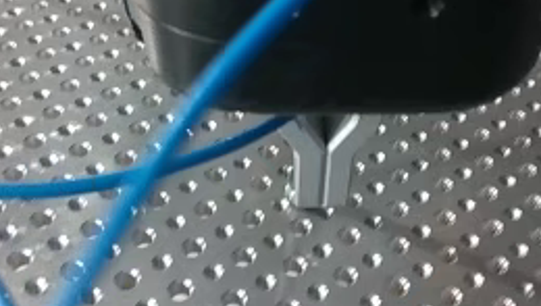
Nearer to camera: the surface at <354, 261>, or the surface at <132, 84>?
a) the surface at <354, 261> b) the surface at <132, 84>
a) the surface at <354, 261>
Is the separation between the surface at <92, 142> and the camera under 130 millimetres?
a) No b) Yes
a) No
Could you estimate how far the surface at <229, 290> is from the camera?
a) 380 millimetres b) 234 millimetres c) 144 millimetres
b) 234 millimetres
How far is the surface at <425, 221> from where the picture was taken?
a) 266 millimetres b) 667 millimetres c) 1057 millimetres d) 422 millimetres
a) 266 millimetres
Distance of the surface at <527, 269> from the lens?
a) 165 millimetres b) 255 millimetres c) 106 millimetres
b) 255 millimetres
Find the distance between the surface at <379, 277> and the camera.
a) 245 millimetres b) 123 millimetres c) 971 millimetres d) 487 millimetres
a) 245 millimetres
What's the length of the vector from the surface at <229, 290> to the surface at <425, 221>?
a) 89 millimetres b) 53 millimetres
a) 89 millimetres
